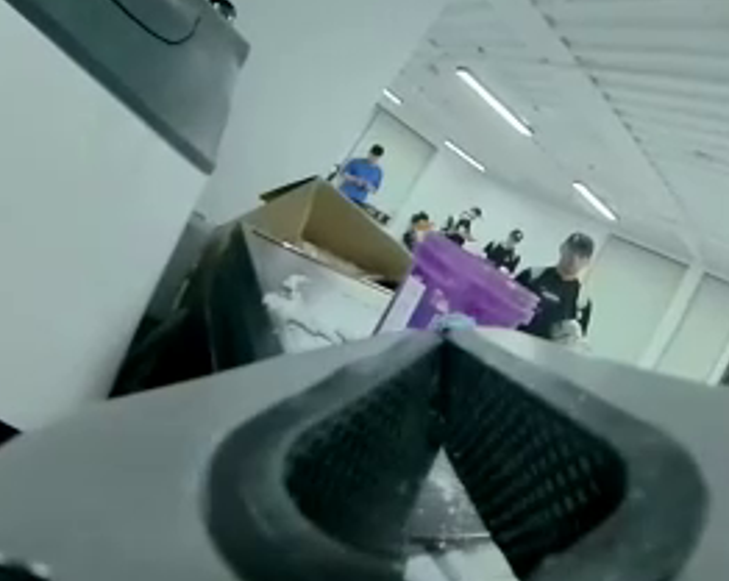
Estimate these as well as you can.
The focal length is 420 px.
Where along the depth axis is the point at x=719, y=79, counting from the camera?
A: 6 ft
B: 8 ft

A: 6 ft

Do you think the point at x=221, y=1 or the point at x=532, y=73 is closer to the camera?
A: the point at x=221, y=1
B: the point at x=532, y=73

A: the point at x=221, y=1

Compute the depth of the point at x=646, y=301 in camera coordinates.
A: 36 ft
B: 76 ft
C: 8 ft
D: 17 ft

D: 17 ft

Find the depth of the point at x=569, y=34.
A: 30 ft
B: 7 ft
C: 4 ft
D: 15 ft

B: 7 ft

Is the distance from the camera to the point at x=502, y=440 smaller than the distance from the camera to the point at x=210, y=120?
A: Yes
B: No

A: Yes

